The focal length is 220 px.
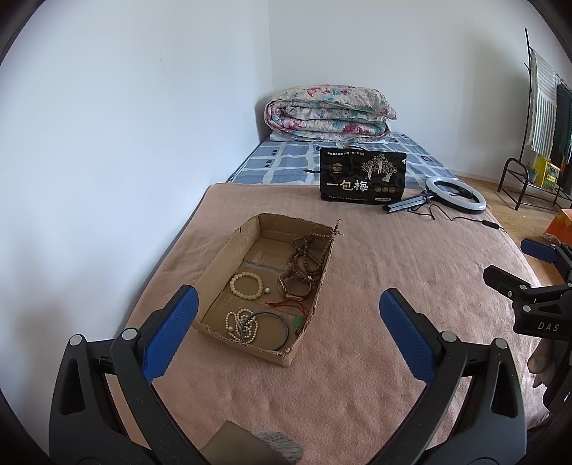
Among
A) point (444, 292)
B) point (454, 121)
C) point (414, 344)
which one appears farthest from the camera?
point (454, 121)

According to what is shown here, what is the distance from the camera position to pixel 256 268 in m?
0.413

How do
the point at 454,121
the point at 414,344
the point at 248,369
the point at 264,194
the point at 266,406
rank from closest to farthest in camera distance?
the point at 414,344 → the point at 266,406 → the point at 248,369 → the point at 264,194 → the point at 454,121

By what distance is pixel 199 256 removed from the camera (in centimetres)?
44.9

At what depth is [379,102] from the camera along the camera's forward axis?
3.206 feet

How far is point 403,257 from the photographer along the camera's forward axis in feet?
1.365

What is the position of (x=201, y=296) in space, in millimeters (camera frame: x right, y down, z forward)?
(-136, 112, 318)

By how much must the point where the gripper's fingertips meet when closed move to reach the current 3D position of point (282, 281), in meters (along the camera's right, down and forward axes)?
(-0.007, 0.057, 0.224)

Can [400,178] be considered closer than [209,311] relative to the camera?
No

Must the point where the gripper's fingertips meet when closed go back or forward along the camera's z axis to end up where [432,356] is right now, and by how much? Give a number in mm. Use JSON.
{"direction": "back", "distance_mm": 73}

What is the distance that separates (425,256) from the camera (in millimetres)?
412

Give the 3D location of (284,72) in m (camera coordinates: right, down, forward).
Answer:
(-0.021, -1.138, 1.360)

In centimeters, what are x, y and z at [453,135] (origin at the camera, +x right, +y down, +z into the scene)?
(144.1, -78.2, 138.9)

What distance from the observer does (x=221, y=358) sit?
0.891 feet

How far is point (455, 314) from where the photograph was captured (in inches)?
11.29

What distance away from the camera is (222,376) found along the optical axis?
24.9cm

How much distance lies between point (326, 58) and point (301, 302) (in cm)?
164.5

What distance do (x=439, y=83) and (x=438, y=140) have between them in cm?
50.5

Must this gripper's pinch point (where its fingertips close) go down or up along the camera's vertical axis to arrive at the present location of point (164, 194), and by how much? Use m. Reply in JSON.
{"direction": "up", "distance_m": 0.109}

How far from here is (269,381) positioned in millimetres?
245

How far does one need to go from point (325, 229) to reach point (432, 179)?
575 mm

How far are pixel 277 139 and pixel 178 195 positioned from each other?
828 mm

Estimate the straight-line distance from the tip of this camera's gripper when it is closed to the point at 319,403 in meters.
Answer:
0.218

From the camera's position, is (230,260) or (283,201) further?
(283,201)

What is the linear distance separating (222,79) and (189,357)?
2.801 ft

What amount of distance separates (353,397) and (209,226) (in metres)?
0.482

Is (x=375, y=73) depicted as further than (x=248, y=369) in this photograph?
Yes
